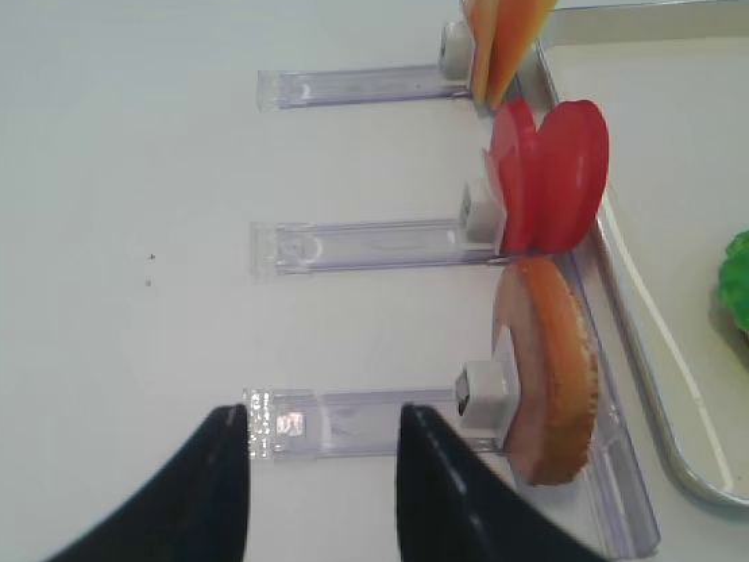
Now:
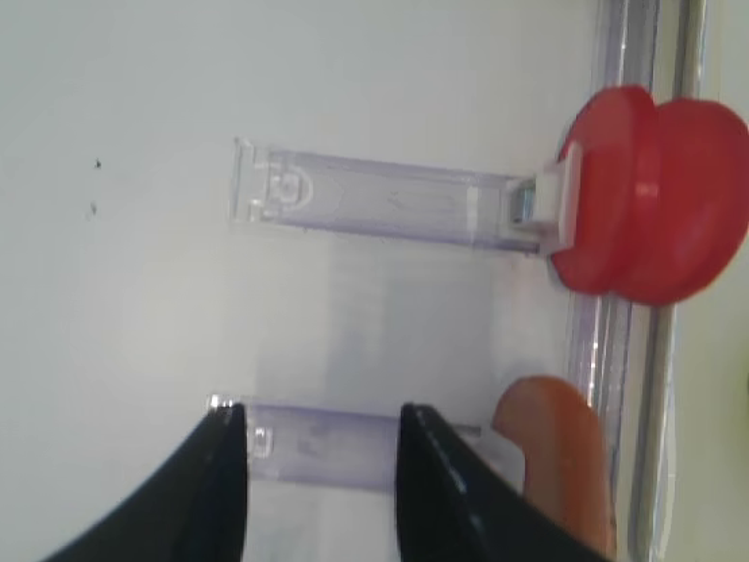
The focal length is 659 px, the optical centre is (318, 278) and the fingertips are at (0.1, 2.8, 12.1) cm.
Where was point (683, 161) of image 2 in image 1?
[560, 134]
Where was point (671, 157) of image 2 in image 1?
[554, 140]
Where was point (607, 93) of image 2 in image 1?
[501, 118]
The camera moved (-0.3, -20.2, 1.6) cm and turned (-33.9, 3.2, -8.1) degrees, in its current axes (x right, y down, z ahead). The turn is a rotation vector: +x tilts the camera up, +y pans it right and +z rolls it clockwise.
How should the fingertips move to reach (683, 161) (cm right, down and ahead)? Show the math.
Match in image 1: (560, 134)
Lens distortion: small
With the camera's turn undone = (560, 134) rotated by (33.9, -3.2, 8.1) degrees = (659, -340)
Parallax in y = -340 - 161 = -501 px
Pixels from centre = -340 - 278 = -618 px
Depth = (focal length * move down - pixels from centre * move ahead) / parallax = (659 * (-20.2) - (-618) * 1.6) / (-501) = (-13311.8 - (-988.8)) / (-501) = -12323 / (-501) = 24.6 cm
Right of the camera = (x - centre x) * depth / focal length = (683 - 318) * 24.6 / 659 = 13.6 cm
Down from the camera = (y - centre y) * depth / focal length = (161 - 278) * 24.6 / 659 = -4.4 cm
From the fingertips = (right, down, depth) - fingertips = (13.6, -4.4, 24.6) - (0.1, 2.8, 12.1) = (13.5, -7.2, 12.5) cm
Would closing now pinch that exact spot? no
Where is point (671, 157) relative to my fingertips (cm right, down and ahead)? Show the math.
Match in image 1: (554, 140)
Lens distortion: small
With the camera's turn undone = (554, 140) rotated by (33.9, -3.2, 8.1) degrees = (648, -331)
Parallax in y = -331 - 157 = -488 px
Pixels from centre = -331 - 278 = -609 px
Depth = (focal length * move down - pixels from centre * move ahead) / parallax = (659 * (-20.2) - (-609) * 1.6) / (-488) = (-13311.8 - (-974.4)) / (-488) = -12337.4 / (-488) = 25.3 cm
Right of the camera ~ 13.4 cm
Down from the camera ~ -4.6 cm
From the fingertips = (right, down, depth) - fingertips = (13.4, -4.6, 25.3) - (0.1, 2.8, 12.1) = (13.3, -7.4, 13.2) cm
Would closing now pinch that exact spot? no
